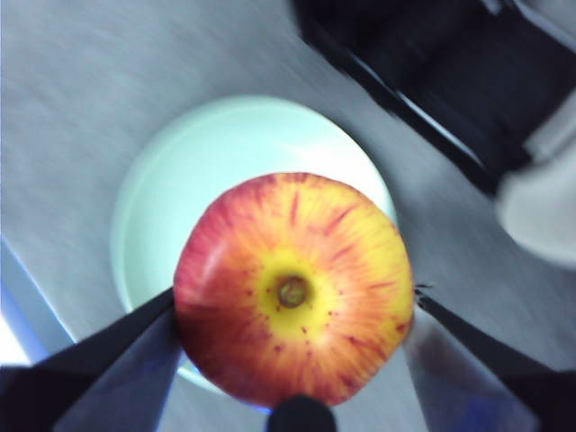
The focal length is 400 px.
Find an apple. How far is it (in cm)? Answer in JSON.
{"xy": [294, 287], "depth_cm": 11.4}
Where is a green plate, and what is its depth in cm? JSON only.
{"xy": [235, 139], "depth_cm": 30.6}
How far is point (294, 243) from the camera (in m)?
0.113
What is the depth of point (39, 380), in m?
0.077
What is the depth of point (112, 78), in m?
0.347
